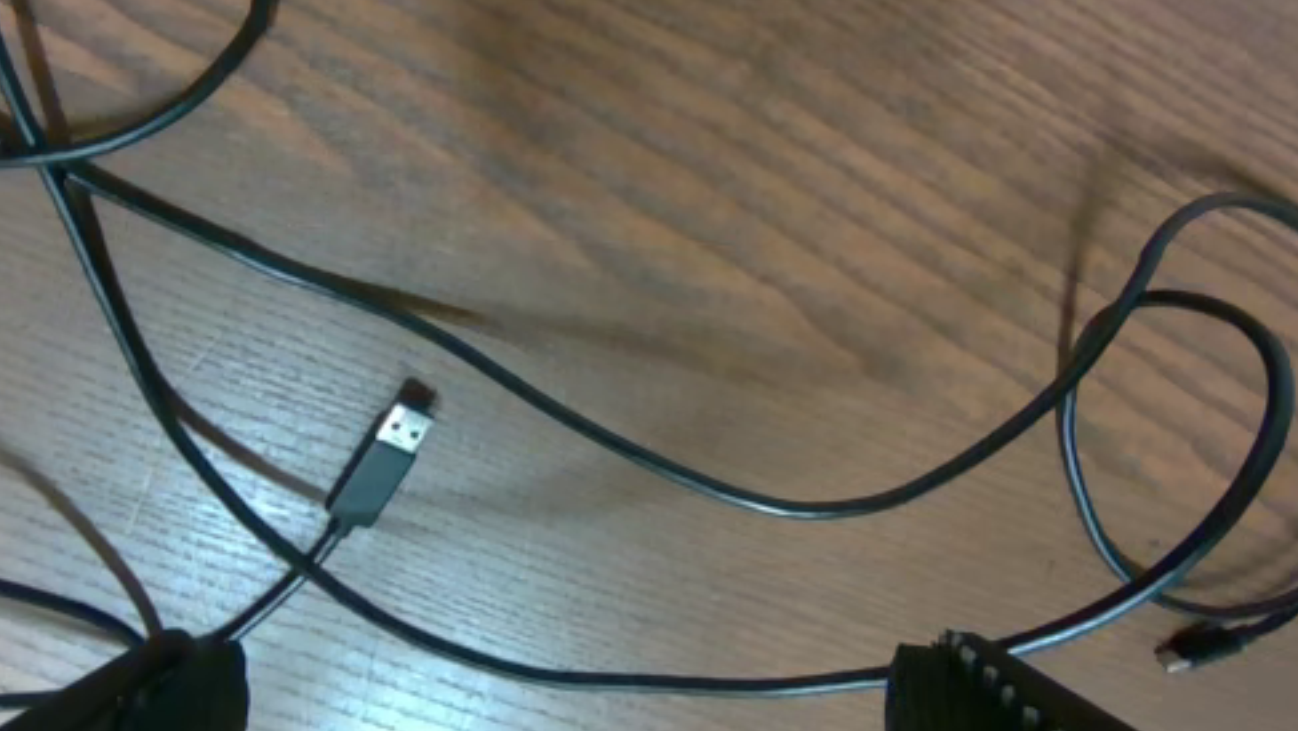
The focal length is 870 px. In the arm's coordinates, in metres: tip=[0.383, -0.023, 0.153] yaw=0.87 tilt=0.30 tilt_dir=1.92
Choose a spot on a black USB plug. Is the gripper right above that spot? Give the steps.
Black USB plug: at (385, 457)
Where the gripper would land: (483, 388)
Gap right in the picture ≈ -0.028 m
Gap up in the picture ≈ -0.017 m
Picture right, in the arm's axes = (cos(yaw), sin(yaw)) = (cos(0.87), sin(0.87)) = (0.645, 0.764)
Picture up, in the arm's axes = (-sin(yaw), cos(yaw)) = (-0.764, 0.645)
Move = gap right × picture right + gap up × picture up = -0.028 × (0.645, 0.764) + (-0.017) × (-0.764, 0.645) = (-0.005, -0.032) m
Goal = tip + move = (0.383, -0.023) + (-0.005, -0.032) = (0.378, -0.055) m
Length of the move = √((-0.005)² + (-0.032)²) = 0.032 m
Lined up (within 0.02 m)? 0.032 ≥ 0.02, so no
